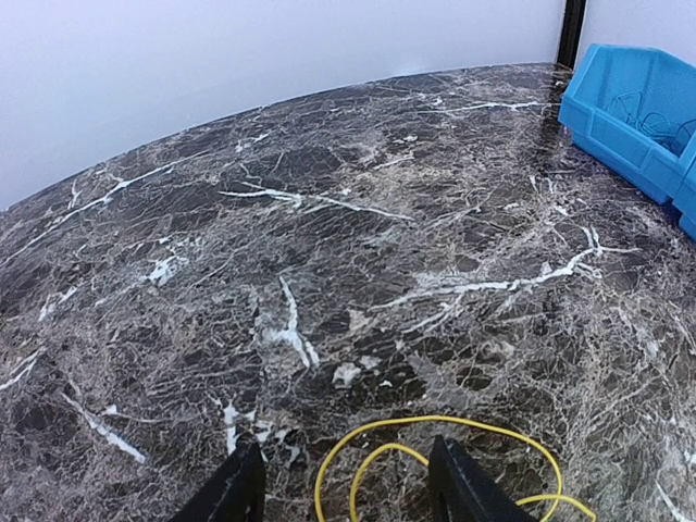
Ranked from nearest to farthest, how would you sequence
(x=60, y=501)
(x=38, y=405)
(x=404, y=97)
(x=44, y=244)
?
(x=60, y=501) < (x=38, y=405) < (x=44, y=244) < (x=404, y=97)

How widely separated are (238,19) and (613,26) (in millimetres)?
656

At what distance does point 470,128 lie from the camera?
1.208 ft

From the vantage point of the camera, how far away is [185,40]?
374mm

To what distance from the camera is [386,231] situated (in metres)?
0.27

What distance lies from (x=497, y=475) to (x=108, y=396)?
0.23 meters

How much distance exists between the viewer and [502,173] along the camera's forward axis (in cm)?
31.1

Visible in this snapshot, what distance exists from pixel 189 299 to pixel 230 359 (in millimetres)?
59

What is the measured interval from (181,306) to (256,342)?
0.06 metres

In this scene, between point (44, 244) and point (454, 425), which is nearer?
point (454, 425)

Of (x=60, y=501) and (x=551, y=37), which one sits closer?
(x=60, y=501)

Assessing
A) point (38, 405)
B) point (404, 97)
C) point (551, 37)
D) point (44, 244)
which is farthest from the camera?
point (551, 37)

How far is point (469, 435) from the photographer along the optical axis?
0.545 ft

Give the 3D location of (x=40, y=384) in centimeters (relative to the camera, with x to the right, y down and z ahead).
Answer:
(-21.0, 8.6, 19.5)

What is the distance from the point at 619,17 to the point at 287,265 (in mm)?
735

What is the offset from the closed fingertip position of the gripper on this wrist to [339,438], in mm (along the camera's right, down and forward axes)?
(-2, 33, 79)

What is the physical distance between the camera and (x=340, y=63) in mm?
476

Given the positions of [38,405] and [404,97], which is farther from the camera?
[404,97]

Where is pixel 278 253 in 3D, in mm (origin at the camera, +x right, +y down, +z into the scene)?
(-42, -6, 261)

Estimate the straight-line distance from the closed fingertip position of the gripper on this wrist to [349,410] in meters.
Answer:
0.09

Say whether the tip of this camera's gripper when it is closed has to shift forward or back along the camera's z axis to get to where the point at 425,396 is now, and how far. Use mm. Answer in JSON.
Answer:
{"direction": "forward", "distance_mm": 91}

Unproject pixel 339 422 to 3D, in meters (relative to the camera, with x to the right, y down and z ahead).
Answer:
(0.000, 0.081, 0.178)

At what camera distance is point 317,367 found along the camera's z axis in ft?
0.66

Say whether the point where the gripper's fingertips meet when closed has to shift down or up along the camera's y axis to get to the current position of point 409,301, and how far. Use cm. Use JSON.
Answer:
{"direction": "up", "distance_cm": 3.0}

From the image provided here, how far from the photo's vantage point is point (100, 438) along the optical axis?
0.563ft

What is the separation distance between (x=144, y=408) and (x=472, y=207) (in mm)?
271

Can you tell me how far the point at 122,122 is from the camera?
40.7 centimetres
